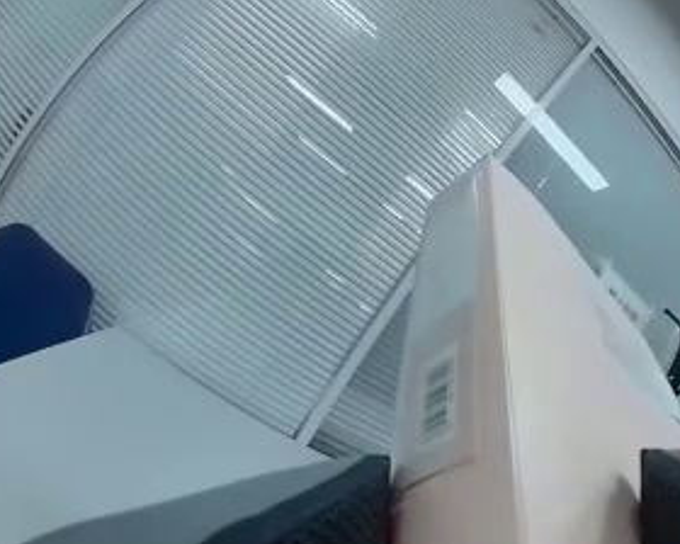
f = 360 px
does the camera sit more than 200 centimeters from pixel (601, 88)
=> No
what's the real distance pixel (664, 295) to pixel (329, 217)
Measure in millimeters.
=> 1254 millimeters
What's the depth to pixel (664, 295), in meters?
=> 1.011 meters
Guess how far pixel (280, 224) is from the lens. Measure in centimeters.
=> 99.5 centimeters
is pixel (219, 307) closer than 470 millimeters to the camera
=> No
